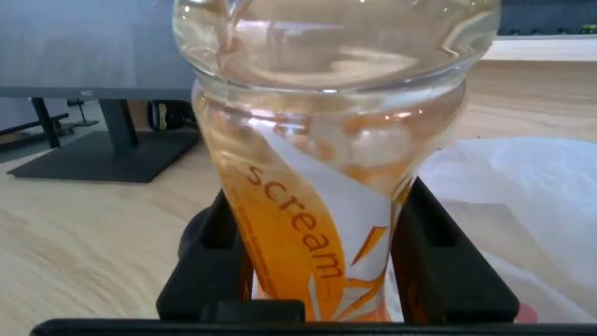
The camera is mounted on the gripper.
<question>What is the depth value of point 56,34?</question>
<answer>Approximately 441 mm</answer>
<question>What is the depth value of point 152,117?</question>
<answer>Approximately 618 mm</answer>
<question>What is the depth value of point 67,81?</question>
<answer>Approximately 451 mm</answer>
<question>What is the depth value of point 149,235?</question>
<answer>Approximately 340 mm</answer>
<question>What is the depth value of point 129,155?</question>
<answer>Approximately 495 mm</answer>
